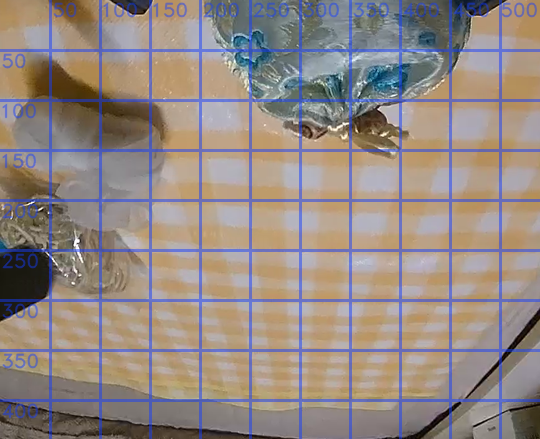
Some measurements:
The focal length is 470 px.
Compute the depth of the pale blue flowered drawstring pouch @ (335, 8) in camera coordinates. 0.113 meters
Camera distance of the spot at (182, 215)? 0.276 meters
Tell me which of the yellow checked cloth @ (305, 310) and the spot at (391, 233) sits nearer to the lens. the spot at (391, 233)
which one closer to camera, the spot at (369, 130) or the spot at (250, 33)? the spot at (250, 33)
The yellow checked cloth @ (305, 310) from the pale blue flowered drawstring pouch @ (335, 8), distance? 0.284 meters
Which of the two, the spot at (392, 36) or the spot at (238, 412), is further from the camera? the spot at (238, 412)
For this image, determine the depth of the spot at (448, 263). 0.295 meters
